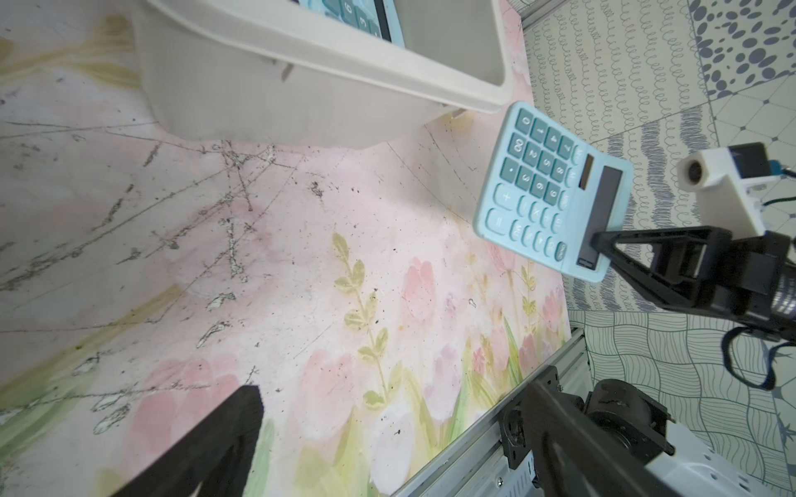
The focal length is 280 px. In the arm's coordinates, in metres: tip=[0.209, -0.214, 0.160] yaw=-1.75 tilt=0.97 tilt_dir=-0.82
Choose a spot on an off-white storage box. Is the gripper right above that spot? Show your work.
Off-white storage box: pixel (308, 61)
Where the gripper would land: (261, 358)
Error right in the image ≈ -0.039 m (measured in the arm's xy plane; from this camera angle, the point appears right of the landing spot)
Error up in the image ≈ 0.106 m
Image right, in the arm's axes = (cos(yaw), sin(yaw)) = (cos(-1.75), sin(-1.75)) = (-0.178, -0.984)
Image up, in the arm's axes = (-sin(yaw), cos(yaw)) = (0.984, -0.178)
Move = error right * image right + error up * image up = -0.039 * (-0.178, -0.984) + 0.106 * (0.984, -0.178) = (0.111, 0.020) m
Target = tip + move = (0.209, -0.214) + (0.111, 0.020) = (0.320, -0.194) m
Distance to move = sqrt(0.111^2 + 0.020^2) = 0.113 m
Lined up (within 0.02 m)? 0.113 >= 0.02, so no
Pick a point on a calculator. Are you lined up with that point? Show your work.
Calculator: pixel (556, 187)
Where the gripper would land: (261, 358)
Error right in the image ≈ 0.195 m
Error up in the image ≈ 0.133 m
Image right, in the arm's axes = (cos(yaw), sin(yaw)) = (cos(-1.75), sin(-1.75)) = (-0.178, -0.984)
Image up, in the arm's axes = (-sin(yaw), cos(yaw)) = (0.984, -0.178)
Move = error right * image right + error up * image up = 0.195 * (-0.178, -0.984) + 0.133 * (0.984, -0.178) = (0.096, -0.216) m
Target = tip + move = (0.209, -0.214) + (0.096, -0.216) = (0.305, -0.430) m
Distance to move = sqrt(0.096^2 + (-0.216)^2) = 0.236 m
Lined up (within 0.02 m)? 0.236 >= 0.02, so no
